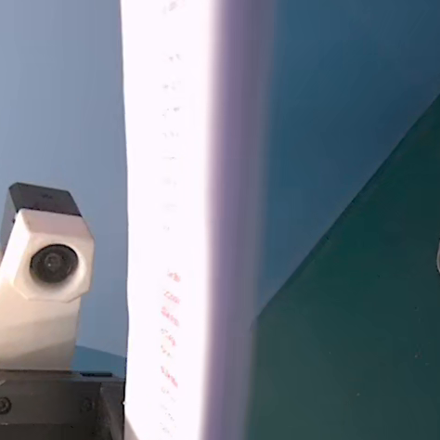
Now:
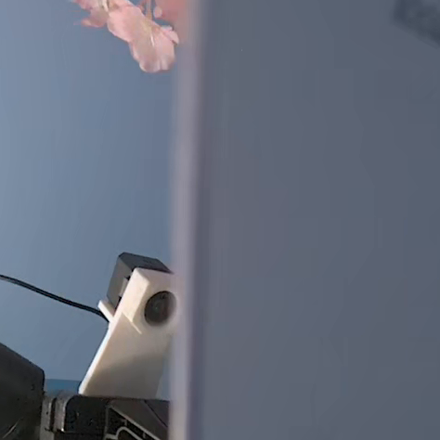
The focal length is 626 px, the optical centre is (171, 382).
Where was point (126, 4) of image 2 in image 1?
out of view
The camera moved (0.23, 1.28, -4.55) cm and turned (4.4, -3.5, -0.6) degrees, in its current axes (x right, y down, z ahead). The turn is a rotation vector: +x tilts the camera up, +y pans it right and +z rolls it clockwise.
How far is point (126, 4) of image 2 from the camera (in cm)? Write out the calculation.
Same point in image 1: out of view, so can't triangulate
Depth ≈ 34.0 cm
